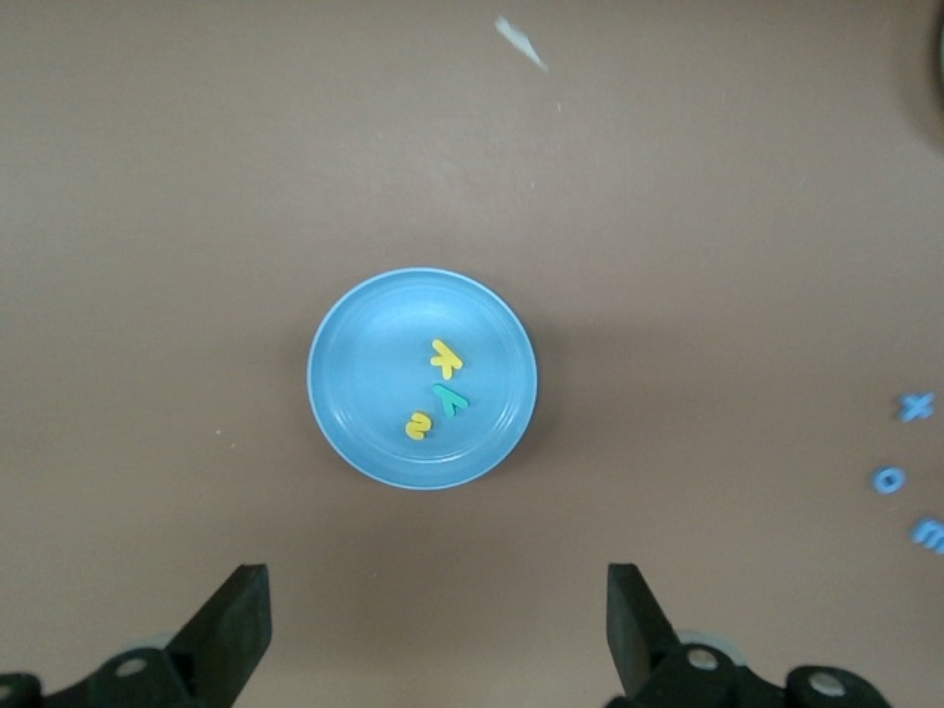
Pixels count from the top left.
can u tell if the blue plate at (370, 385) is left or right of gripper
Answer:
left
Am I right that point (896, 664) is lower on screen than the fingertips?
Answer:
yes
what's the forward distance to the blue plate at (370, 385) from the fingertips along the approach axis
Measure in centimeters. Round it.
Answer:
approx. 35 centimeters
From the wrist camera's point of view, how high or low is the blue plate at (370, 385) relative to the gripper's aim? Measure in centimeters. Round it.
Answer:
up: 1 centimeter
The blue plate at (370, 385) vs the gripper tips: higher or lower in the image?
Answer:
higher
